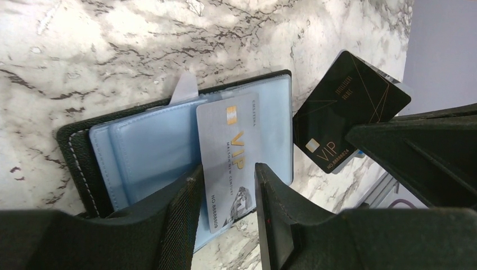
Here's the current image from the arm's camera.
Slicing the image top to bottom at a point between the silver credit card located at column 230, row 149 and the black credit card located at column 349, row 107, would the silver credit card located at column 230, row 149 be in the right or left half?
Answer:
left
If the silver credit card located at column 230, row 149 stays put and the black credit card located at column 349, row 107 is nudged so they touch, which way is the black credit card located at column 349, row 107 nudged, right or left, as the camera sees it?
Answer:
left
